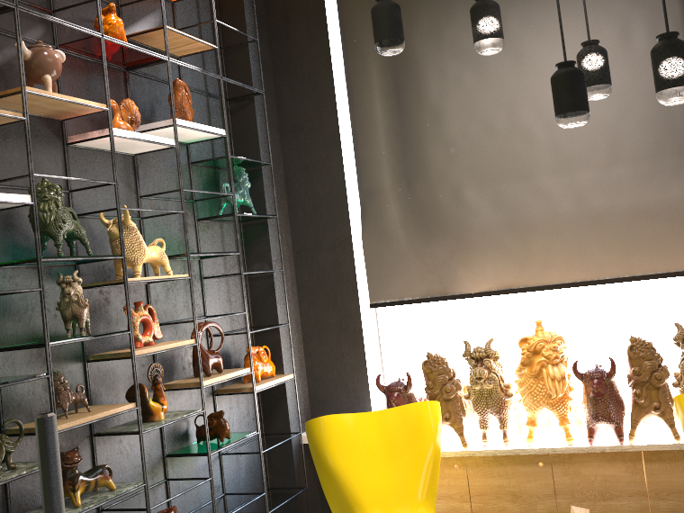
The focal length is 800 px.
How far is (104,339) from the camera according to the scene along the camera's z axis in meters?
3.87

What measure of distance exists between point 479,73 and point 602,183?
1.01 meters

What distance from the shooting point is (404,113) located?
499 centimetres

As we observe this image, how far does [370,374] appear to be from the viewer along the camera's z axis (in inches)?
204

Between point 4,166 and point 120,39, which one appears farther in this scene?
point 120,39

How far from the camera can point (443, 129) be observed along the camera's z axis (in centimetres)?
488

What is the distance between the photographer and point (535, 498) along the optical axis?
412 cm

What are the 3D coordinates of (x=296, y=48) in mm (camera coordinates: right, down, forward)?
(-303, -1391, 5296)

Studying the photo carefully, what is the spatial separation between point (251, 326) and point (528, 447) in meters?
1.91

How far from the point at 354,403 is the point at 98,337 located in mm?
2156

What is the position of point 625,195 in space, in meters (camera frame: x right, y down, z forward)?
(1.62, -0.35, 4.47)

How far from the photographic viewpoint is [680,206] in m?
4.35

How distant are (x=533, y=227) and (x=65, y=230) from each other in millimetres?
2628

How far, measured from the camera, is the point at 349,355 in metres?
5.19

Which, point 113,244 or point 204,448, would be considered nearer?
point 113,244

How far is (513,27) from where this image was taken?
4.72 meters

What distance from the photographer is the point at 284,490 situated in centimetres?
506

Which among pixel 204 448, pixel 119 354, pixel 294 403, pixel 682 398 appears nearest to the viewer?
pixel 682 398

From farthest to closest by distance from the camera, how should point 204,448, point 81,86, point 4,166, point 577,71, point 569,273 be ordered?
point 569,273 > point 204,448 > point 81,86 > point 4,166 > point 577,71

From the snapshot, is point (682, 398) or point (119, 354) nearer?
point (682, 398)

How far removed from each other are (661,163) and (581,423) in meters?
1.52

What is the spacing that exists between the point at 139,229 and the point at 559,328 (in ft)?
8.46

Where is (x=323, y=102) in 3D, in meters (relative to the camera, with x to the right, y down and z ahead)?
(-0.12, -1.02, 5.22)
